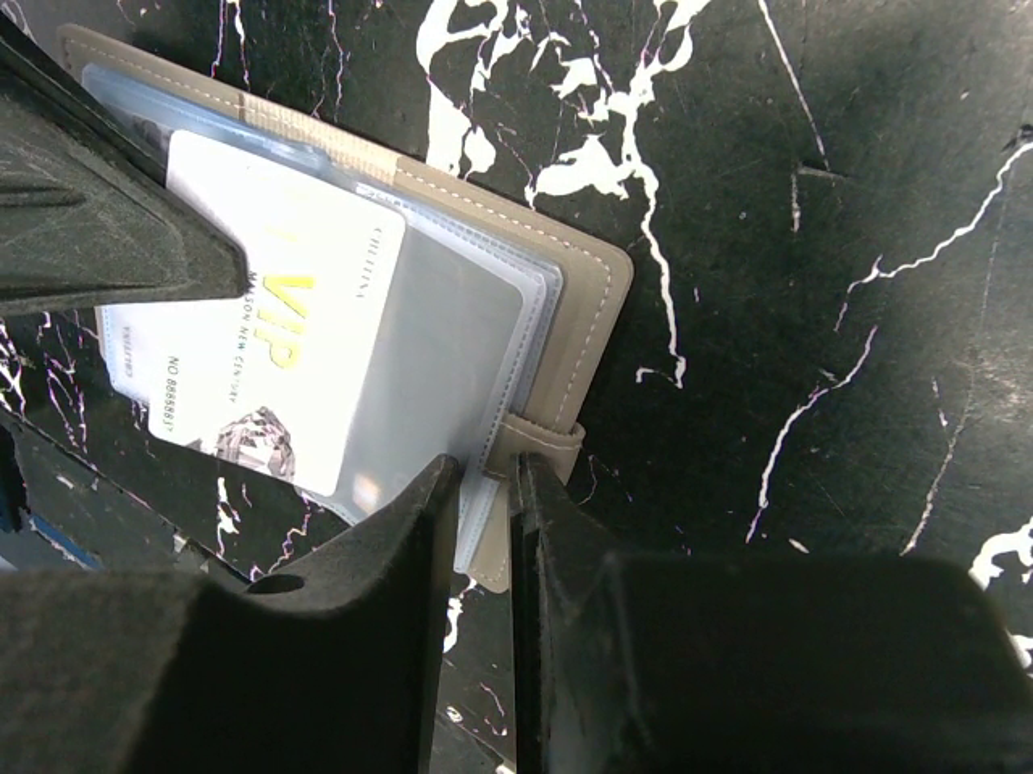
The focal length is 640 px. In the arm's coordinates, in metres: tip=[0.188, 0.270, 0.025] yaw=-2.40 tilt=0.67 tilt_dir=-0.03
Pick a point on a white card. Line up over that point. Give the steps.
White card: pixel (260, 371)
Going straight down, the gripper lands at: (484, 463)
Gap right in the image ≈ -0.068 m
Gap up in the image ≈ 0.010 m
Image right, in the arm's axes = (cos(yaw), sin(yaw)) = (cos(-2.40), sin(-2.40)) = (-0.737, -0.675)
Image up, in the arm's axes = (-sin(yaw), cos(yaw)) = (0.675, -0.737)
Move = gap right · image right + gap up · image up = -0.068 · (-0.737, -0.675) + 0.010 · (0.675, -0.737) = (0.057, 0.039) m
Goal = tip + move = (0.188, 0.270) + (0.057, 0.039) = (0.245, 0.309) m
Distance to move = √(0.057² + 0.039²) = 0.069 m
Lined up to begin with (within 0.02 m)? 0.069 ≥ 0.02, so no
